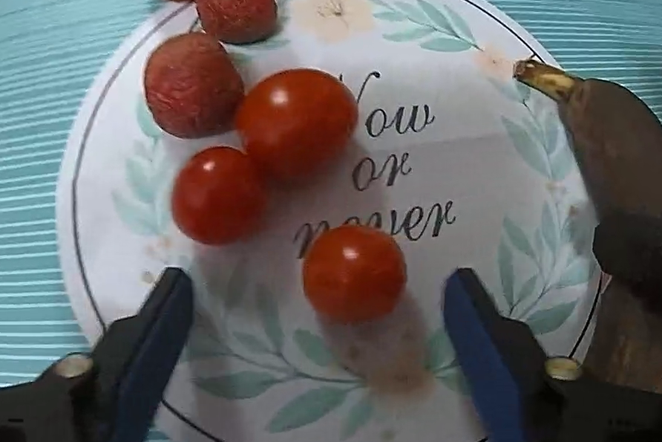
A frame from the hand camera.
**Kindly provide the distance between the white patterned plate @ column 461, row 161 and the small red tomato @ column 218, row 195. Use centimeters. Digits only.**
8.4

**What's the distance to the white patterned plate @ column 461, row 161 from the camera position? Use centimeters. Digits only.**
15.2

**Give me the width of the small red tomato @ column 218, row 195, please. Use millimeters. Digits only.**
26

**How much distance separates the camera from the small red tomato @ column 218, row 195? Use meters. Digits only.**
0.117

